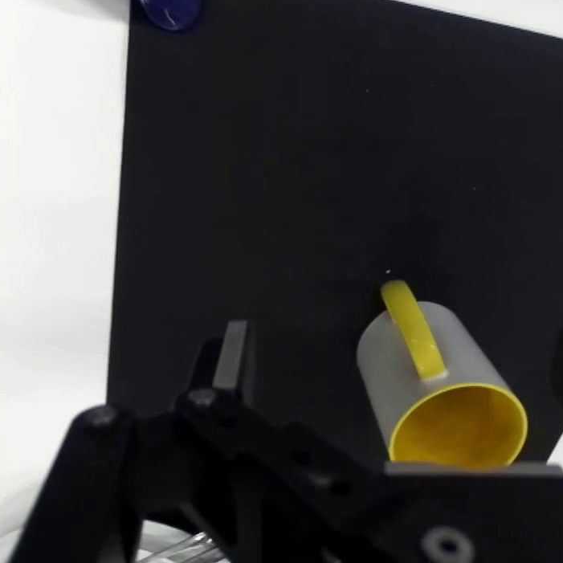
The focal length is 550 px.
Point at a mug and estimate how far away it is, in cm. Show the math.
Location: (422, 357)
Edge pixels: (378, 424), (480, 349)
Apparent size = sqrt((480 - 378)**2 + (424 - 349)**2) = 127 px
Actual size ~ 7.7 cm
Depth = focal length * actual size / apparent size = 550 * 7.7 / 127 = 33.3 cm
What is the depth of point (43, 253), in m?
0.347
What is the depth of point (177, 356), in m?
0.389
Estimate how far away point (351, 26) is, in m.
0.303
